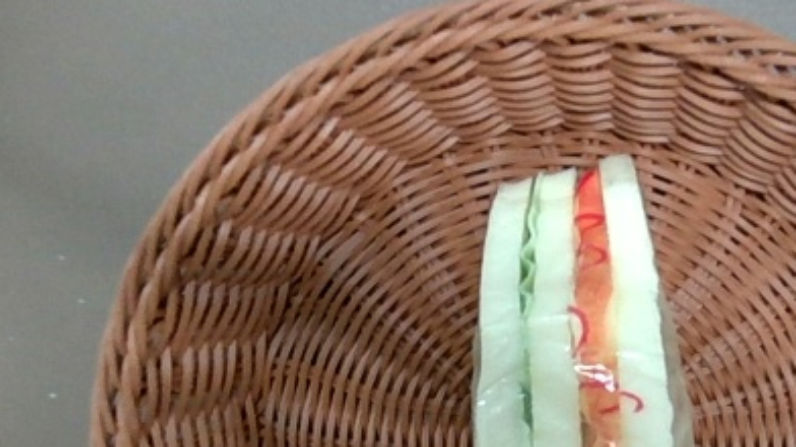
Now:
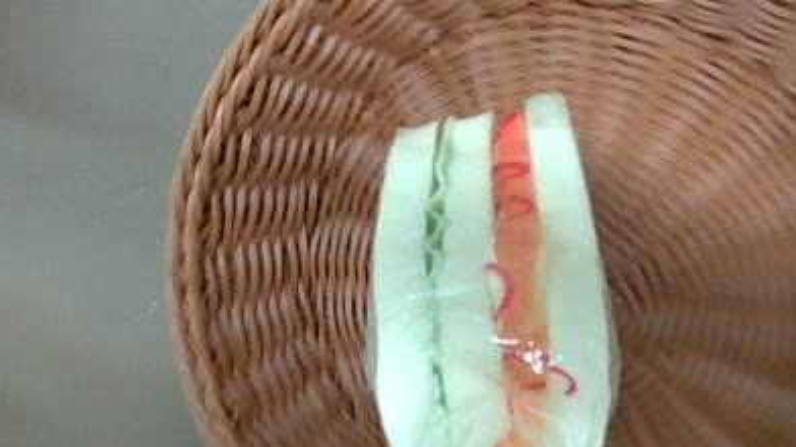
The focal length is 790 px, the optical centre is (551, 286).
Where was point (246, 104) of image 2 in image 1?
[234, 193]
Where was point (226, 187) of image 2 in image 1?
[190, 280]
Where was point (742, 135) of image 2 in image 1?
[765, 293]
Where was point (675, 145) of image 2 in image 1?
[695, 294]
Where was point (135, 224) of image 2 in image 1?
[46, 296]
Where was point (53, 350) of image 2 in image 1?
out of view
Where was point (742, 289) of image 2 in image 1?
out of view
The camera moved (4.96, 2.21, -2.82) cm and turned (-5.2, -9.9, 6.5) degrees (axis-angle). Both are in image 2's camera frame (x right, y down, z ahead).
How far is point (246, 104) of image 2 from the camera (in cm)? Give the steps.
Match in image 1: (234, 193)
Lens distortion: small
Without the rotation = (234, 193) rotated by (5.2, 9.9, -6.5) degrees = (369, 154)
Shift in x = 369 − 246 = 123 px
Pixels from centre = 369 − 551 = -182 px
Depth = (focal length × move right − pixels from centre × move ahead) ÷ shift = (790 × 4.96 − (-182) × (-2.82)) ÷ 123 = (3918.4 − 513.24) ÷ 123 = 3405.16 ÷ 123 = 27.7 cm
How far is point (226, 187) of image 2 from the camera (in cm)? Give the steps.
Match in image 1: (190, 280)
Lens distortion: small
Without the rotation = (190, 280) rotated by (5.2, 9.9, -6.5) degrees = (341, 242)
Shift in x = 341 − 226 = 115 px
Pixels from centre = 341 − 551 = -210 px
Depth = (focal length × move right − pixels from centre × move ahead) ÷ shift = (790 × 4.96 − (-210) × (-2.82)) ÷ 115 = (3918.4 − 592.2) ÷ 115 = 3326.2 ÷ 115 = 28.9 cm
